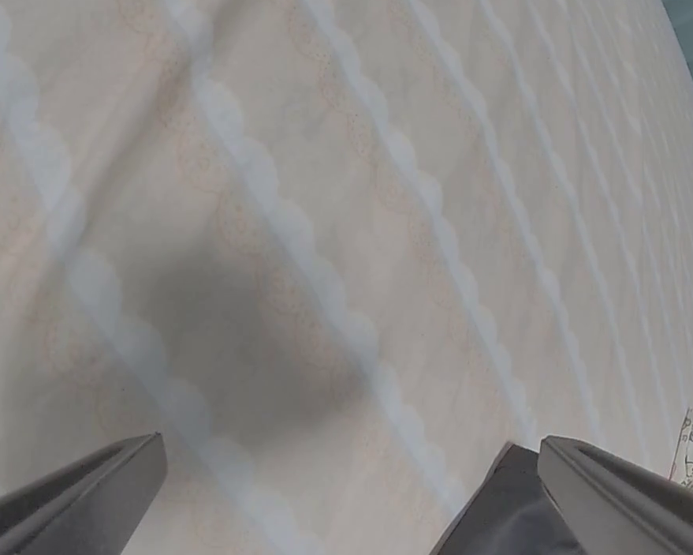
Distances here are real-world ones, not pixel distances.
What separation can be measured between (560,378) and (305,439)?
0.688 ft

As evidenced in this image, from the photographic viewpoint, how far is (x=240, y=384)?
5.97 inches

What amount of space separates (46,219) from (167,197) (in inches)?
1.68

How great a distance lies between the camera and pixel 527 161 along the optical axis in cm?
26.8

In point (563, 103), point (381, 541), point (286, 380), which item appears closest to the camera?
point (286, 380)

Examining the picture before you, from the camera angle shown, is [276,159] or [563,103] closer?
[276,159]

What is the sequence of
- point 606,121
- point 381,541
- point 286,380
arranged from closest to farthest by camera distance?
point 286,380 < point 381,541 < point 606,121

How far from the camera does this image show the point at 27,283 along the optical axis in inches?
4.41

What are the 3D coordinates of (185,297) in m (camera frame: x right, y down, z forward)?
(-0.058, 0.008, 0.142)

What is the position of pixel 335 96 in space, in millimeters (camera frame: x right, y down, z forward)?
(-5, -85, 182)

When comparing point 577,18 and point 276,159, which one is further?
point 577,18

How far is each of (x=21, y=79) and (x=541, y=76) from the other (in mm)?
340

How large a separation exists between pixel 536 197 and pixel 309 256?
18.7 centimetres

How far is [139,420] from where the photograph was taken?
130 mm

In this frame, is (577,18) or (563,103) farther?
(577,18)

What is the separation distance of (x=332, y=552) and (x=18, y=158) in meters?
0.202

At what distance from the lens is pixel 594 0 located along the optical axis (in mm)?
400

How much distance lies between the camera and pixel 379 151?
19.5 cm

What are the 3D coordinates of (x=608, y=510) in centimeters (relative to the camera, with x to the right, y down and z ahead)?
(4.9, 4.4, 6.4)

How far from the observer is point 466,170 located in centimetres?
22.9

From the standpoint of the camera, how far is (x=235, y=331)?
5.97 inches

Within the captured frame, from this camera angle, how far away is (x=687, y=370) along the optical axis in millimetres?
509

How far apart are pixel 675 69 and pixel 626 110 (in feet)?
1.723
